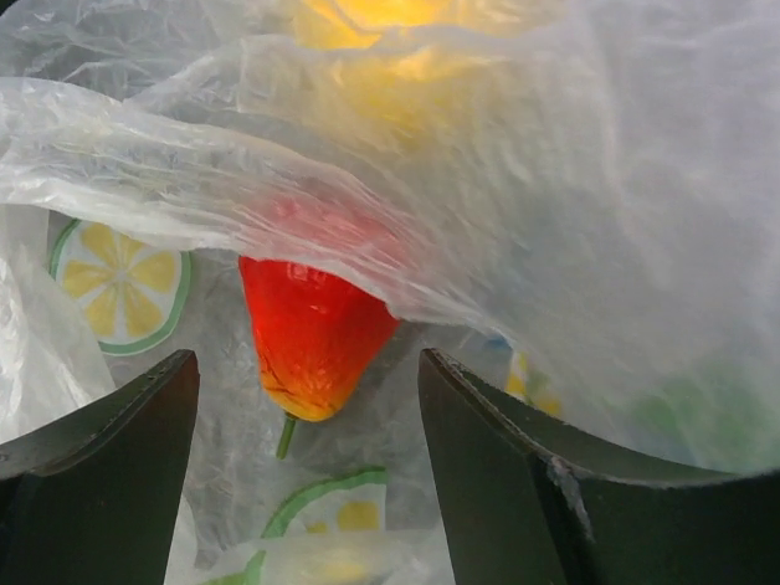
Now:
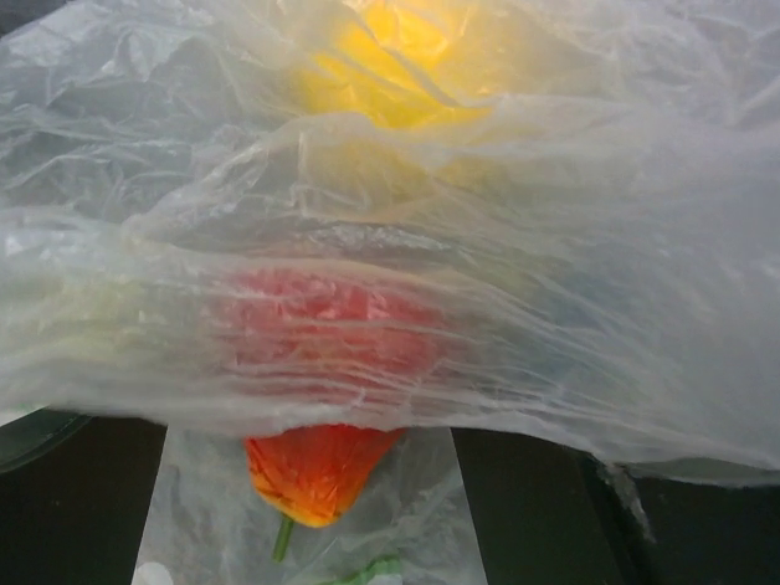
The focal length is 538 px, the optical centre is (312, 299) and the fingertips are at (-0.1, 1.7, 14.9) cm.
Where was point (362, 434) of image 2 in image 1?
[350, 330]
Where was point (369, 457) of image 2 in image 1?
[360, 358]
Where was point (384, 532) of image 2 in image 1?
[373, 436]
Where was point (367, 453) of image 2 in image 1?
[358, 353]
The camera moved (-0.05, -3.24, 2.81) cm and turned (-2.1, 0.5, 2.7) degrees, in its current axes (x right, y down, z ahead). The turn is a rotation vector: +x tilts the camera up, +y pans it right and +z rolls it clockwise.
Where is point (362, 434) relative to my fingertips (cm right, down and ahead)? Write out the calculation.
Match in image 1: (350, 330)
Lens distortion: small
Without the rotation = (350, 330) rotated by (2.1, -0.5, -2.7) degrees = (346, 309)
Parallax in y = 309 - 434 = -125 px
Pixels from centre = 309 - 299 = 10 px
Depth = (focal length × move down - pixels from centre × move ahead) / parallax = (538 × (-3.24) - 10 × 2.81) / (-125) = (-1743.12 - 28.1) / (-125) = -1771.22 / (-125) = 14.2 cm
Right of the camera = (x - centre x) × depth / focal length = (362 - 312) × 14.2 / 538 = 1.3 cm
Down from the camera = (y - centre y) × depth / focal length = (434 - 299) × 14.2 / 538 = 3.6 cm
From the fingertips = (right, down, depth) - fingertips = (1.3, 3.6, 14.2) - (-0.1, 1.7, 14.9) = (1.4, 1.9, -0.7) cm
Between the fingers? yes
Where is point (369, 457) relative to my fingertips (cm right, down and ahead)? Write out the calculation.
Match in image 1: (360, 358)
Lens distortion: small
Without the rotation = (360, 358) rotated by (2.1, -0.5, -2.7) degrees = (357, 336)
Parallax in y = 336 - 457 = -121 px
Pixels from centre = 336 - 299 = 37 px
Depth = (focal length × move down - pixels from centre × move ahead) / parallax = (538 × (-3.24) - 37 × 2.81) / (-121) = (-1743.12 - 103.97) / (-121) = -1847.09 / (-121) = 15.3 cm
Right of the camera = (x - centre x) × depth / focal length = (369 - 312) × 15.3 / 538 = 1.6 cm
Down from the camera = (y - centre y) × depth / focal length = (457 - 299) × 15.3 / 538 = 4.5 cm
From the fingertips = (right, down, depth) - fingertips = (1.6, 4.5, 15.3) - (-0.1, 1.7, 14.9) = (1.7, 2.8, 0.4) cm
Between the fingers? no
